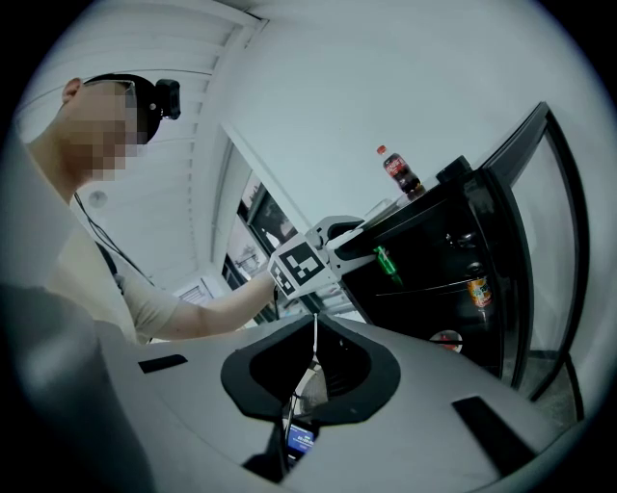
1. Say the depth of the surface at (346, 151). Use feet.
1.9
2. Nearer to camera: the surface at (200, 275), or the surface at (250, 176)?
surface at (250, 176)
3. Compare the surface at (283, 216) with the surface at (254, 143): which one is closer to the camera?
surface at (254, 143)
